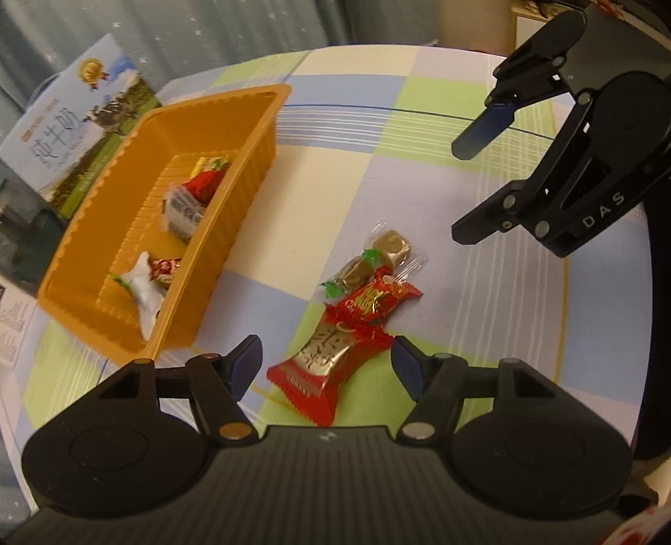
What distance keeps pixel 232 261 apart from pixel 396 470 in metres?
0.227

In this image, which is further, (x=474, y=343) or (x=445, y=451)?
(x=474, y=343)

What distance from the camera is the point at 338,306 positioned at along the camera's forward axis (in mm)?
193

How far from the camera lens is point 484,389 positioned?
81 millimetres

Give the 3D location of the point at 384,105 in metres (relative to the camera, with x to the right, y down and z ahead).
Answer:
(0.061, -0.171, 0.300)

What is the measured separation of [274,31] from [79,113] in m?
0.853

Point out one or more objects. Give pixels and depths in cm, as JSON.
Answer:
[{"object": "big red packet", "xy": [324, 366], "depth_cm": 15.9}]

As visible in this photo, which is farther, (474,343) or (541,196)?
(474,343)

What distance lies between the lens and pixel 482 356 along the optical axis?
0.166 meters

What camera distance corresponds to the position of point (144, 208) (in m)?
0.321

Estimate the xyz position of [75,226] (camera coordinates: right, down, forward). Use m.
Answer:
(-0.267, -0.042, 0.250)

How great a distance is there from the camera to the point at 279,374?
0.564 ft

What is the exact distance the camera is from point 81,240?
0.256 meters

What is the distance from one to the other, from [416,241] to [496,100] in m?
0.113

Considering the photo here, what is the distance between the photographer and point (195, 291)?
0.210m

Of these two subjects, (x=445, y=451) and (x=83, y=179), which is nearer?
(x=445, y=451)

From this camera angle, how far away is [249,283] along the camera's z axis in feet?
0.778

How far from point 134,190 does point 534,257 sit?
15.77 inches
